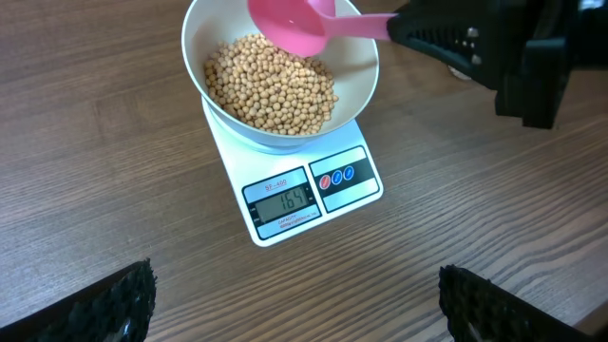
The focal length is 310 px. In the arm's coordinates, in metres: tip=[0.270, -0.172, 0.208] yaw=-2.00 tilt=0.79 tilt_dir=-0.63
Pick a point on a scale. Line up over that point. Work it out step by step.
Scale: at (309, 194)
Going straight down, the gripper lands at: (259, 273)
Gap right in the image ≈ 0.046 m
Gap up in the image ≈ 0.077 m
Image right, in the arm's axes = (cos(yaw), sin(yaw)) = (cos(-2.00), sin(-2.00)) = (-0.416, -0.909)
Image up, in the arm's axes = (-sin(yaw), cos(yaw)) = (0.909, -0.416)
Move = gap right · image right + gap up · image up = 0.046 · (-0.416, -0.909) + 0.077 · (0.909, -0.416) = (0.051, -0.074) m
Goal = tip + move = (0.270, -0.172) + (0.051, -0.074) = (0.321, -0.246) m
Length of the move = √(0.051² + (-0.074)²) = 0.090 m
Lined up before the move (within 0.02 m)? 0.090 ≥ 0.02, so no
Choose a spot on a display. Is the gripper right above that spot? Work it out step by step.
Display: at (284, 201)
Going straight down, the gripper lands at: (259, 273)
Gap right in the image ≈ 0.021 m
Gap up in the image ≈ 0.069 m
Image right, in the arm's axes = (cos(yaw), sin(yaw)) = (cos(-2.00), sin(-2.00)) = (-0.416, -0.909)
Image up, in the arm's axes = (-sin(yaw), cos(yaw)) = (0.909, -0.416)
Move = gap right · image right + gap up · image up = 0.021 · (-0.416, -0.909) + 0.069 · (0.909, -0.416) = (0.054, -0.048) m
Goal = tip + move = (0.270, -0.172) + (0.054, -0.048) = (0.324, -0.220) m
Length of the move = √(0.054² + (-0.048)²) = 0.072 m
Lined up (within 0.02 m)? 0.072 ≥ 0.02, so no
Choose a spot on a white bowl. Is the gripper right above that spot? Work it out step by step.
White bowl: at (366, 81)
Going straight down, the gripper lands at: (259, 273)
Gap right in the image ≈ 0.084 m
Gap up in the image ≈ 0.168 m
Image right, in the arm's axes = (cos(yaw), sin(yaw)) = (cos(-2.00), sin(-2.00)) = (-0.416, -0.909)
Image up, in the arm's axes = (-sin(yaw), cos(yaw)) = (0.909, -0.416)
Move = gap right · image right + gap up · image up = 0.084 · (-0.416, -0.909) + 0.168 · (0.909, -0.416) = (0.118, -0.146) m
Goal = tip + move = (0.270, -0.172) + (0.118, -0.146) = (0.388, -0.318) m
Length of the move = √(0.118² + (-0.146)²) = 0.188 m
Lined up (within 0.02 m)? 0.188 ≥ 0.02, so no
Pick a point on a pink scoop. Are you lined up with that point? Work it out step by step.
Pink scoop: at (289, 23)
Going straight down, the gripper lands at: (259, 273)
Gap right in the image ≈ 0.008 m
Gap up in the image ≈ 0.201 m
Image right, in the arm's axes = (cos(yaw), sin(yaw)) = (cos(-2.00), sin(-2.00)) = (-0.416, -0.909)
Image up, in the arm's axes = (-sin(yaw), cos(yaw)) = (0.909, -0.416)
Move = gap right · image right + gap up · image up = 0.008 · (-0.416, -0.909) + 0.201 · (0.909, -0.416) = (0.179, -0.091) m
Goal = tip + move = (0.270, -0.172) + (0.179, -0.091) = (0.449, -0.263) m
Length of the move = √(0.179² + (-0.091)²) = 0.201 m
Lined up (within 0.02 m)? 0.201 ≥ 0.02, so no
